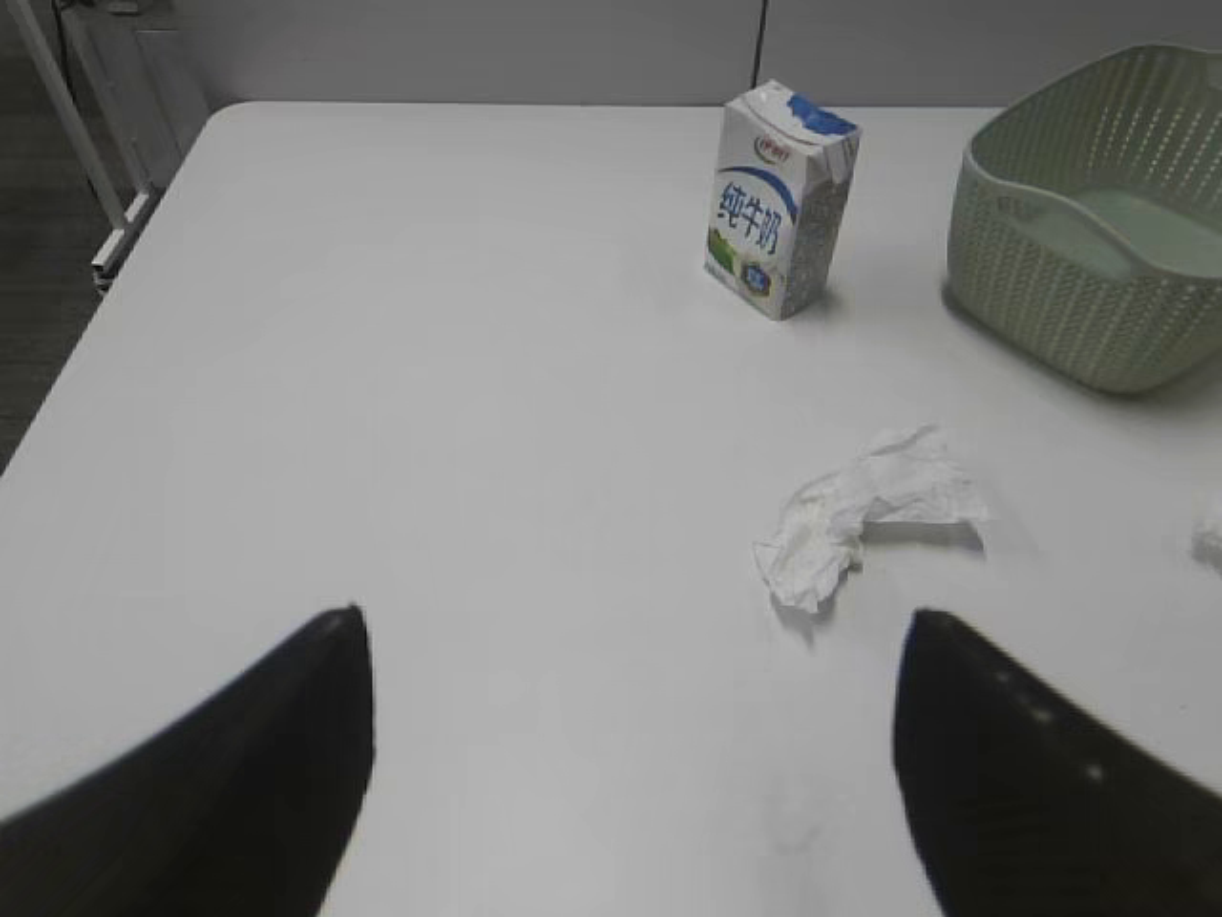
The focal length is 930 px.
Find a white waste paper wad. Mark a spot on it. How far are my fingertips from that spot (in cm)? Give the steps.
Where the fingertips would meet: at (634, 684), depth: about 12.0 cm
White waste paper wad: at (905, 478), depth: about 43.1 cm
Forward = object depth - fingertip depth = 43.1 - 12.0 = 31.1 cm
Right of the fingertips: about 13.0 cm
Down from the fingertips: about -1.1 cm
Distance = sqrt(forward^2 + right^2 + down^2) = sqrt(31.1^2 + 13.0^2 + (-1.1)^2) = 33.7 cm
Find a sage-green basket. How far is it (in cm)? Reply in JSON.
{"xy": [1083, 256], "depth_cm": 44.4}
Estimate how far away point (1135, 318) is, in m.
0.444
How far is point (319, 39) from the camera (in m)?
0.671
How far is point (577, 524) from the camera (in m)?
0.437
